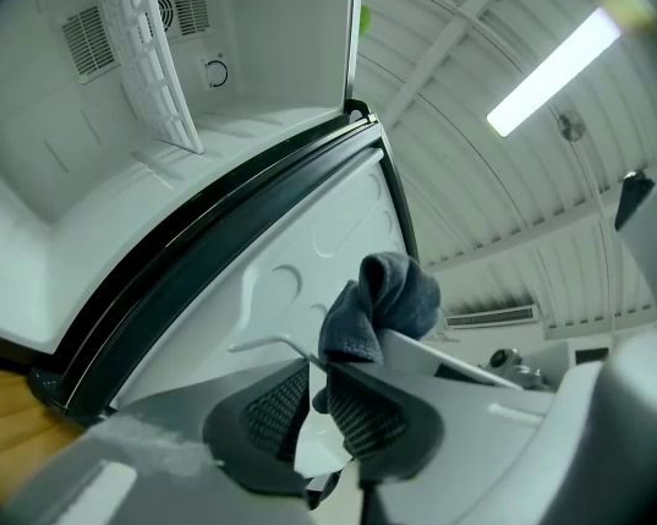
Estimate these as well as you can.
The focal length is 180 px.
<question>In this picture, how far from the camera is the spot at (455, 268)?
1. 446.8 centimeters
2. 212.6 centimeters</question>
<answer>2</answer>
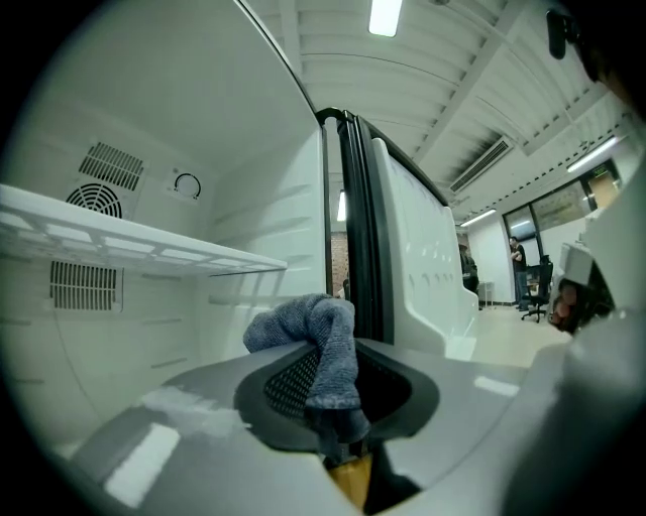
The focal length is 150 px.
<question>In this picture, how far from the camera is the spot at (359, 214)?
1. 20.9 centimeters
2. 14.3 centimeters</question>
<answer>2</answer>
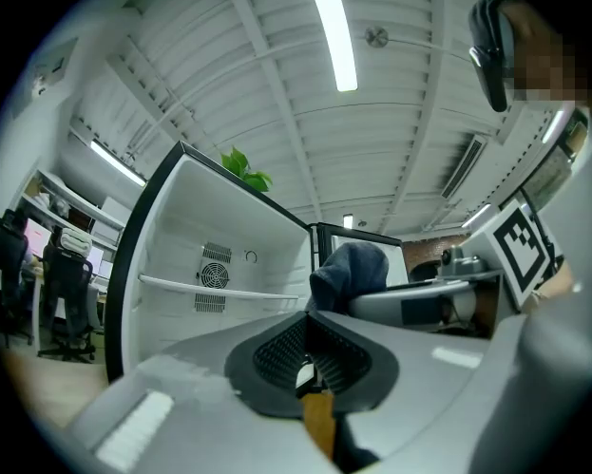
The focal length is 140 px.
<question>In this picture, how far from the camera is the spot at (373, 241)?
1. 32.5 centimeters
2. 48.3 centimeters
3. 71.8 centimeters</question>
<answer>2</answer>
